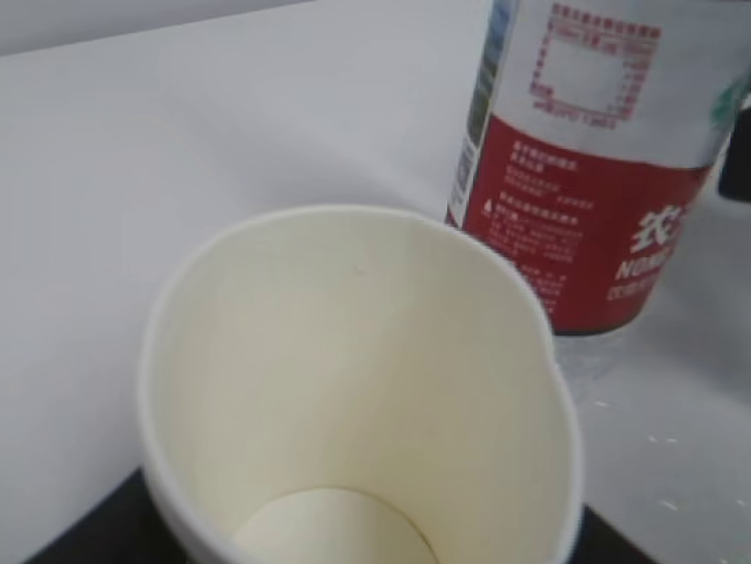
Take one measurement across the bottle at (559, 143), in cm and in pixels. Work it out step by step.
Real size ≈ 5.5 cm
Opposite edges: (467, 123), (707, 176)
Apparent size = √((707 - 467)² + (176 - 123)²) = 246 px
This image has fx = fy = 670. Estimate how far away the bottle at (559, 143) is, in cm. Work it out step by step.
Depth = focal length · real size / apparent size = 670 · 5.5 / 246 = 15.0 cm
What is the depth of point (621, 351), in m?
0.22
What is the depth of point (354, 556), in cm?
15.2
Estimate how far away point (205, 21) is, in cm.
43.9
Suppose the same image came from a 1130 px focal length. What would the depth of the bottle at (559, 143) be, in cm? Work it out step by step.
Depth = focal length · real size / apparent size = 1130 · 5.5 / 246 = 25.3 cm
